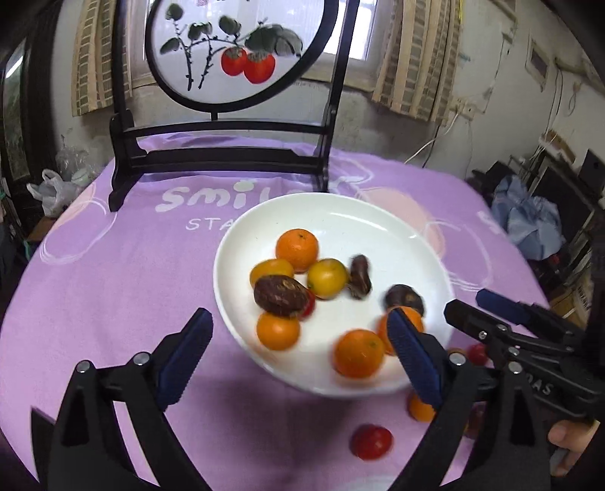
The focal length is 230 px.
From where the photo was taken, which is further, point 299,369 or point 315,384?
point 299,369

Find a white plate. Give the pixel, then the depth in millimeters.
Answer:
(378,223), 305 millimeters

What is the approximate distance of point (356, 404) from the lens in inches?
6.38

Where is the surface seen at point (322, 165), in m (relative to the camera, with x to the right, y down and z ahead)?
(0.035, -0.123, 0.325)

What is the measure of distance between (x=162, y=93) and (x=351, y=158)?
0.86 m

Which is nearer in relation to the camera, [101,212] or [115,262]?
[115,262]

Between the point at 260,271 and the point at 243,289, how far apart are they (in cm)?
3.1

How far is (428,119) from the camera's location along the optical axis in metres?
0.70

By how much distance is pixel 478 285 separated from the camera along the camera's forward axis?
0.26 m

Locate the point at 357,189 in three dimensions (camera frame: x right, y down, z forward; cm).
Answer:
(10.0, -10.2, 37.9)

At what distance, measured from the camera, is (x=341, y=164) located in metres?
0.44

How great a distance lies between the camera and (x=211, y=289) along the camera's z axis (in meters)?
0.22

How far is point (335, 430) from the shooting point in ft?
0.47

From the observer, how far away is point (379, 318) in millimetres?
221

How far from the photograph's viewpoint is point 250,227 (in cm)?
26.1

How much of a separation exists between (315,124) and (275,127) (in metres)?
0.06

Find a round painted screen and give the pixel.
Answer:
[222, 53]

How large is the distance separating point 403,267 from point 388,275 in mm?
28

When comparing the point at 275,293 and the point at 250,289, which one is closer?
the point at 275,293
